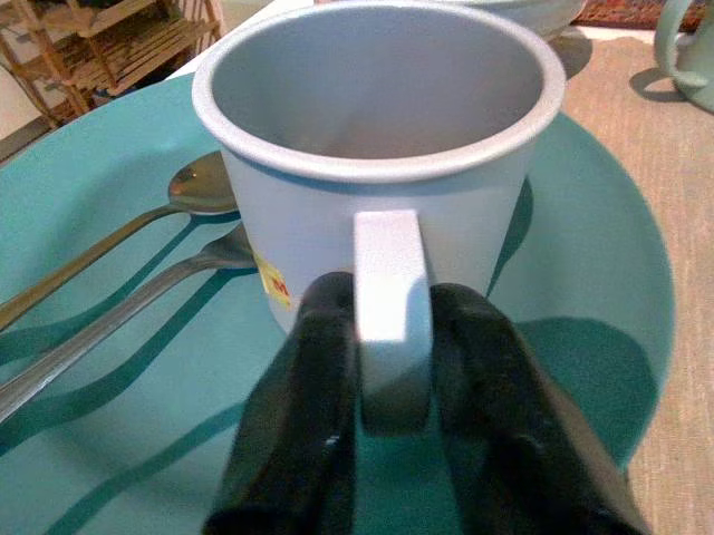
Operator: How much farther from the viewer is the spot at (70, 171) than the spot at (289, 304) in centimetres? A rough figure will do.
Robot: Depth difference is 5 centimetres.
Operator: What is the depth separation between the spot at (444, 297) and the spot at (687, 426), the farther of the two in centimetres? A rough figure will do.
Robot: The spot at (687, 426) sits 4 centimetres further back.
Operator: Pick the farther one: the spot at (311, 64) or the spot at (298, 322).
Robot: My answer is the spot at (311, 64).
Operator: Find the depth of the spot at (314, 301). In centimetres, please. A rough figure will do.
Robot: Maybe 9 centimetres.
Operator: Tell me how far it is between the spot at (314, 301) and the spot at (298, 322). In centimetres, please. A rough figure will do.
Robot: It comes to 1 centimetre.
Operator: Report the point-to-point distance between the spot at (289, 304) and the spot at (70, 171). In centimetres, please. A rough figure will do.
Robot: About 12 centimetres.
